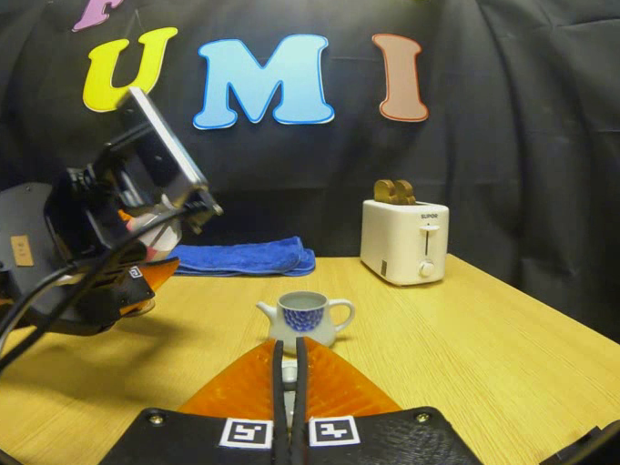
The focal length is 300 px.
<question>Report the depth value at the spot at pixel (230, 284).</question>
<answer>Around 54.1 centimetres.</answer>
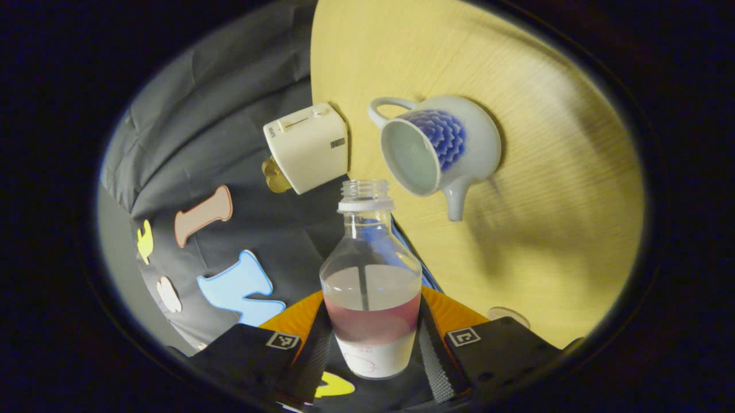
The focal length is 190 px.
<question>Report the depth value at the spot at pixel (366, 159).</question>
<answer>Around 37.2 centimetres.</answer>
